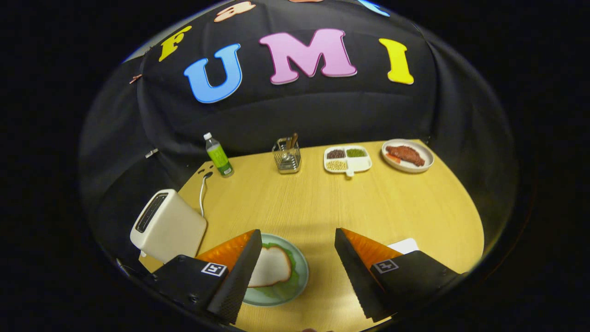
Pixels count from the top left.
Which of the green bottle @ (219, 157) and the white tray @ (405, 244) is the camera farther from? Answer in a sentence.
Answer:
I think the green bottle.
What's the extra depth of the point at (352, 67) beyond the pale green plate @ (295, 281)? Round it. Tell me briefly.
Answer:
Roughly 23 cm farther from the camera.
Length of the straight line joining the white tray @ (405, 244) and the green bottle @ (219, 157)? Round it. Answer in a sentence.
Answer:
It comes to 67 cm.
Which is at a greater distance from the camera, the point at (404, 201) or the point at (185, 97)? Tell me briefly.
Answer:
Farther: the point at (185, 97)
Depth reading at the table @ (323, 203)? Round it. Tell me briefly.
Answer:
Around 38 cm.
The point at (317, 190) is how far from the camera? Round it. Answer in a sentence.
Answer:
It's roughly 43 cm from the lens.
Distance of the point at (291, 277) from the lens? Round it. Answer in a sentence.
Answer:
It's 21 cm away.
Estimate depth: the point at (239, 136). Round it. Tell me briefly.
Answer:
Around 70 cm.
